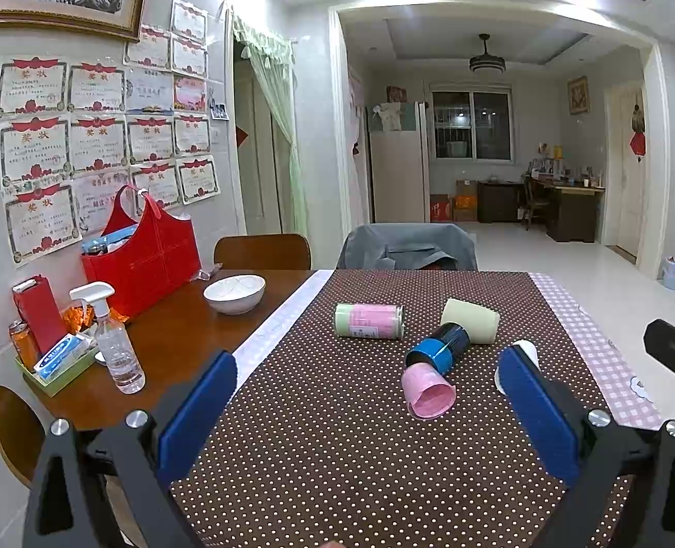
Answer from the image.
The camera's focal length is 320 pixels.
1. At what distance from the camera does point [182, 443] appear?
About 2.8in.
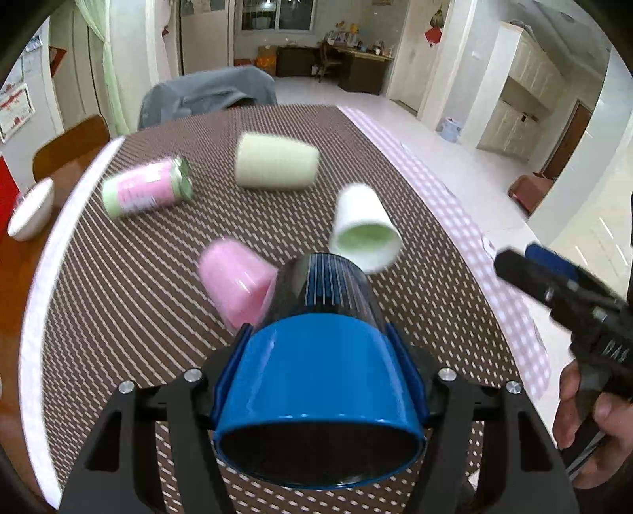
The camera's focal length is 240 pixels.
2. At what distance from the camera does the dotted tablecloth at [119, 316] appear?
About 7.8in.
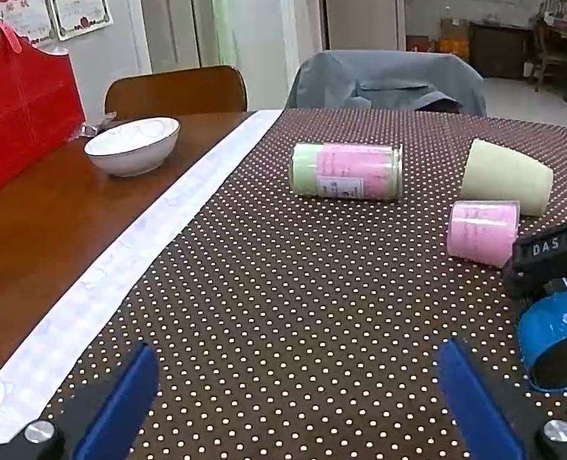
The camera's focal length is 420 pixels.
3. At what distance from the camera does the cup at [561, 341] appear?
About 8.8in.
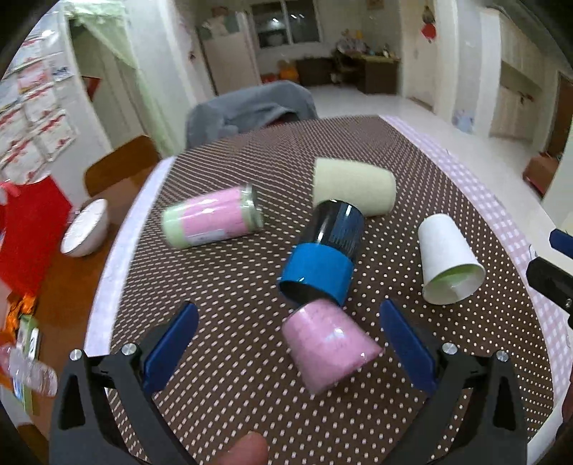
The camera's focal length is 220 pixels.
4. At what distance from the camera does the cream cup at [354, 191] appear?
About 9.9in.
